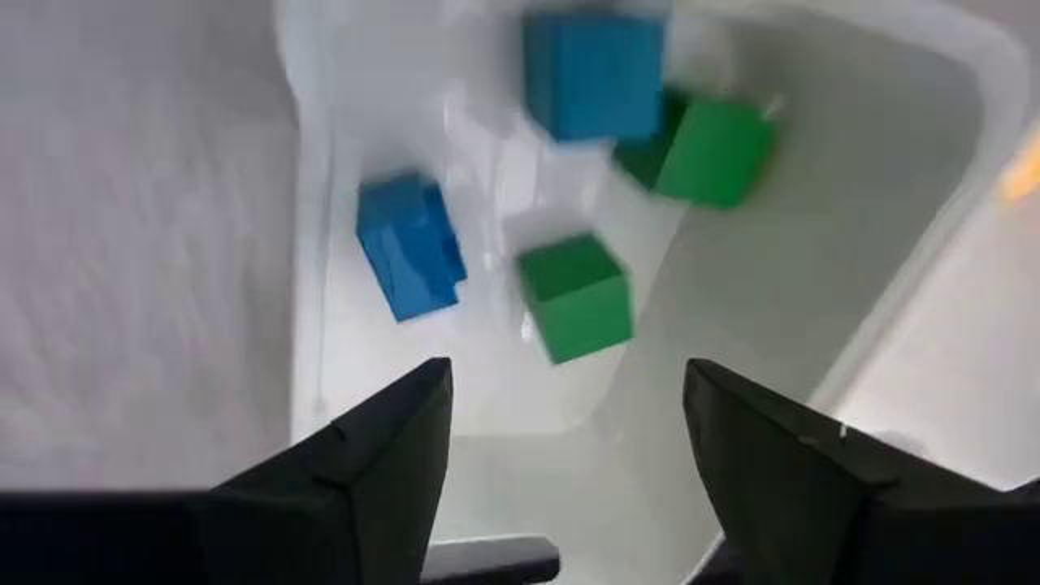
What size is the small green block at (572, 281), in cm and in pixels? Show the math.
Real size ≈ 4.0 cm
Edge pixels: (560, 243), (596, 349)
Size in pixels = √((596 − 560)² + (349 − 243)²) = 112 px
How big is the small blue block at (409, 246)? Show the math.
Real size ≈ 4.1 cm
Edge pixels: (388, 181), (431, 311)
Size in pixels = √((431 − 388)² + (311 − 181)²) = 137 px
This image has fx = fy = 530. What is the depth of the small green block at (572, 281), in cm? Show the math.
Distance from the camera = focal length × real size / size in pixels = 530 × 4.0 / 112 = 18.9 cm
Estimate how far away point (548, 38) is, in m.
0.129
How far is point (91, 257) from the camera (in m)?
0.159
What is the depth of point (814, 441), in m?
0.067
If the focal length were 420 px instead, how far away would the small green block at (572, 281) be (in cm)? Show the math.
Distance from the camera = focal length × real size / size in pixels = 420 × 4.0 / 112 = 15.0 cm
